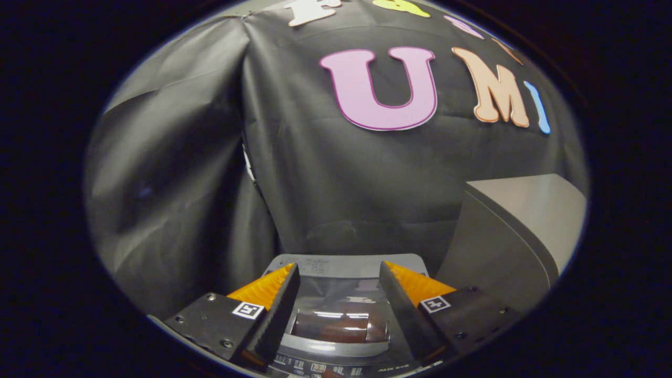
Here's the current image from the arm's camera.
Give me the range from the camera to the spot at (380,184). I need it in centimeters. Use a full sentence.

The camera sees the spot at (380,184) at a depth of 31.1 cm.

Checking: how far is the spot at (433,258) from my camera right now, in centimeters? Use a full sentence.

The depth of the spot at (433,258) is 36.9 cm.

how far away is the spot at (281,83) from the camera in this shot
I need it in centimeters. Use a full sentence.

Seen from the camera, the spot at (281,83) lies at a depth of 24.6 cm.

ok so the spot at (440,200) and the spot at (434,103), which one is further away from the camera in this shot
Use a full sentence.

When the spot at (440,200) and the spot at (434,103) are compared by camera distance, the farther is the spot at (440,200).

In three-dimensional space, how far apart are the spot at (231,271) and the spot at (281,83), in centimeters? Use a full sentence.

Measured point to point, the spot at (231,271) and the spot at (281,83) are 49.5 cm apart.

